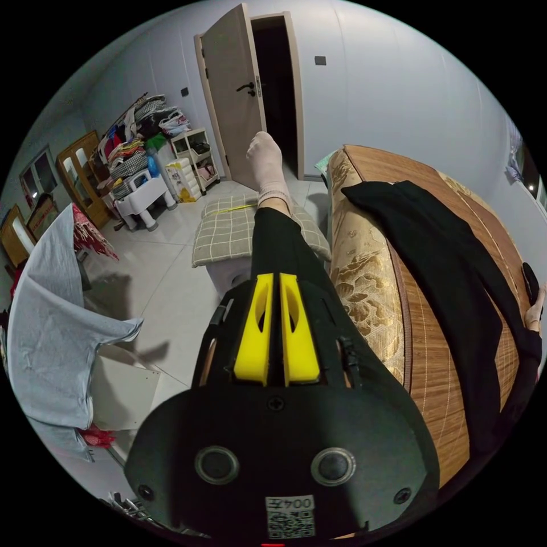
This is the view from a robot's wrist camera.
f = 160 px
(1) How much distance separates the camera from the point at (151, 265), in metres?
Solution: 1.300
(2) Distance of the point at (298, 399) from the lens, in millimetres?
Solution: 47
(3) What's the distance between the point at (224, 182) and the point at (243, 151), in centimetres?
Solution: 67.4
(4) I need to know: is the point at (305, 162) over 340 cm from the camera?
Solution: nope
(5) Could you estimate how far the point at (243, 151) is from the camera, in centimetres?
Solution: 157.9
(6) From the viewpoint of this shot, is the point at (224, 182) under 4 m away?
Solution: yep
